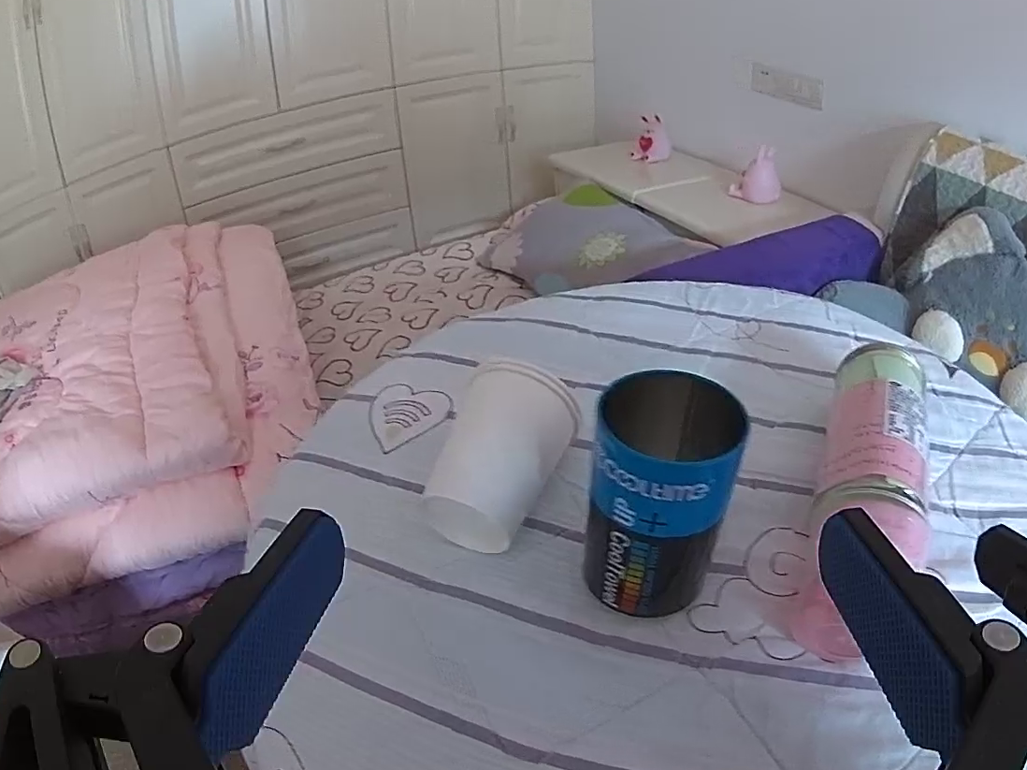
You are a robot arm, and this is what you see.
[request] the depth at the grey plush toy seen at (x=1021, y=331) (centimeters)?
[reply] It's 67.5 cm away.
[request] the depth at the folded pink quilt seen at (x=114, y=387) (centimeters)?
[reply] It's 67.6 cm away.
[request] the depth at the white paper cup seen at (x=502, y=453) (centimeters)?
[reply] It's 29.2 cm away.
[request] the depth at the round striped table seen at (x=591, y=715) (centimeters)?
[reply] It's 21.8 cm away.
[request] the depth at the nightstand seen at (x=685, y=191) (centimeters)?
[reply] It's 148.1 cm away.
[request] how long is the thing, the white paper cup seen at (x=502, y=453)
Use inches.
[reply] It comes to about 4.1 in.
